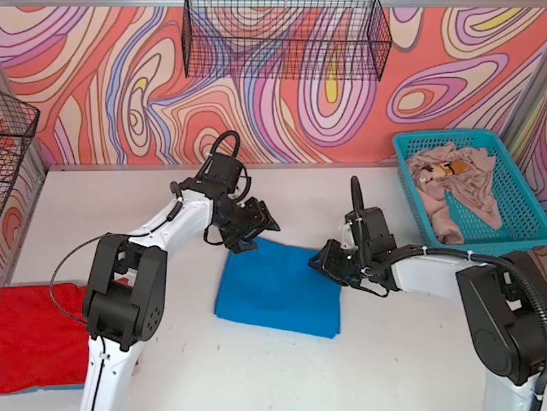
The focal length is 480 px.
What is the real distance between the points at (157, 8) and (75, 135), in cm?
41.0
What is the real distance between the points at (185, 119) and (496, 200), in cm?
77.5
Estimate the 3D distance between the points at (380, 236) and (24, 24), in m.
0.825
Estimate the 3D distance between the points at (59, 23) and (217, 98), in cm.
37.0
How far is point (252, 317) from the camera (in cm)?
94.3
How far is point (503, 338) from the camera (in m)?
0.529
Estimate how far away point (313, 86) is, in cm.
111.6
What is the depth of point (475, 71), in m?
1.079
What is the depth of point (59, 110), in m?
1.144
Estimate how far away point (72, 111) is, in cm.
114.8
